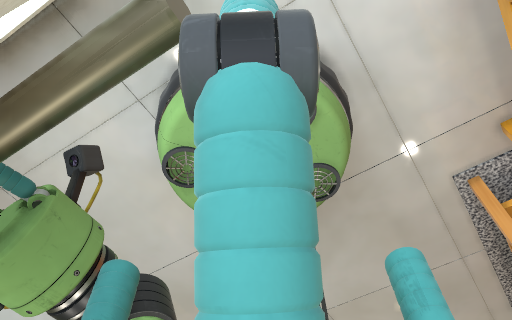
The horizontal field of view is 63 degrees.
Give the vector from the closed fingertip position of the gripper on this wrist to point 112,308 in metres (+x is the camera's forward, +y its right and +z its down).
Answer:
(-0.003, -0.045, 0.033)

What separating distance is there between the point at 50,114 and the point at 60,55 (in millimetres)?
18

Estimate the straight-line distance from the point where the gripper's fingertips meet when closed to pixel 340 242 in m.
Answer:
1.592

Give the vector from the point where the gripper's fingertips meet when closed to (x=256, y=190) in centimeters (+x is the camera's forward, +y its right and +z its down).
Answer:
(-9.1, -0.1, -1.0)

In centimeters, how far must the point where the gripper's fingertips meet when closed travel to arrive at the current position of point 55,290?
21.6

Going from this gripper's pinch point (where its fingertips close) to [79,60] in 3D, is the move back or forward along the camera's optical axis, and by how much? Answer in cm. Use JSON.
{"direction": "back", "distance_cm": 1.8}

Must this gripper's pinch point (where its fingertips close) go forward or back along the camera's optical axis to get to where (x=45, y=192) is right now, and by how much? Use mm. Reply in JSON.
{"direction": "forward", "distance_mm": 163}

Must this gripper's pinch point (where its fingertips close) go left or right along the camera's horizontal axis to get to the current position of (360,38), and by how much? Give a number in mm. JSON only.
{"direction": "right", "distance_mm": 297}

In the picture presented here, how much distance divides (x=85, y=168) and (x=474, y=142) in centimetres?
136.3

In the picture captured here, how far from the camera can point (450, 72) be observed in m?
1.251

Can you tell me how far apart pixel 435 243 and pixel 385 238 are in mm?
210

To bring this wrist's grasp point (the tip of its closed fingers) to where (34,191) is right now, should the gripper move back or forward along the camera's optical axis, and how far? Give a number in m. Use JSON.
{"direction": "forward", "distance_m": 0.158}

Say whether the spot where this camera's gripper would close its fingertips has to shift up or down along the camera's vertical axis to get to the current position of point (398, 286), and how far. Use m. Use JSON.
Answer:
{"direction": "down", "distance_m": 0.028}

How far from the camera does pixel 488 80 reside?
4.160 ft

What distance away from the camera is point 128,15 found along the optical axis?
109 mm

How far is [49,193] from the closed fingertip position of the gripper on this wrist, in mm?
227

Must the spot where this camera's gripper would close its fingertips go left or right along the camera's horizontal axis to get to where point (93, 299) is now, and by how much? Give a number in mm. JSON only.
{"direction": "left", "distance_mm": 52}

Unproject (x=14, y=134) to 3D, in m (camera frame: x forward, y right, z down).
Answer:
(0.125, -0.073, -0.008)

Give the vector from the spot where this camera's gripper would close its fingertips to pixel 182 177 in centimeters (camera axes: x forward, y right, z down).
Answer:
(102.8, -20.6, 3.6)

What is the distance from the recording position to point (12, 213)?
29.1 centimetres
